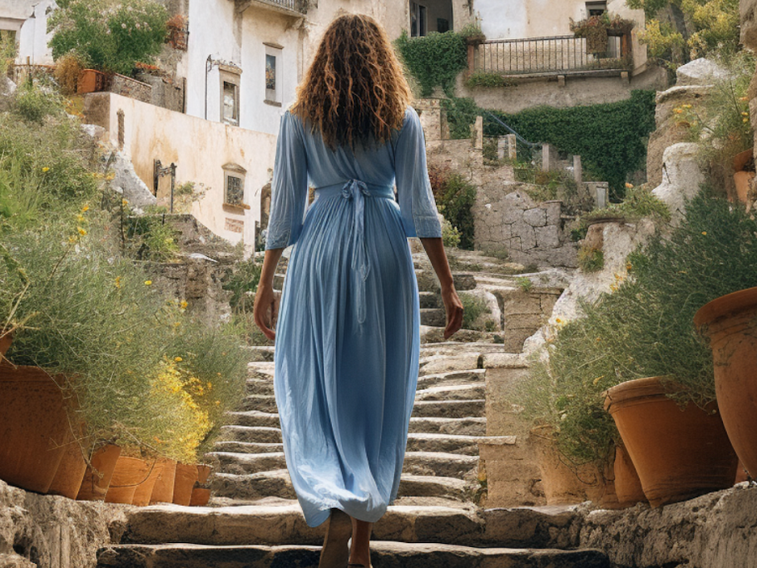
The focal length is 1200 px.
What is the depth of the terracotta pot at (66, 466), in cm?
390.0
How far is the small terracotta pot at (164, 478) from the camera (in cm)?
568.0
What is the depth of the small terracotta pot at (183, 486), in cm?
618.9
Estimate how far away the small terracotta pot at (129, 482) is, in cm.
491.4
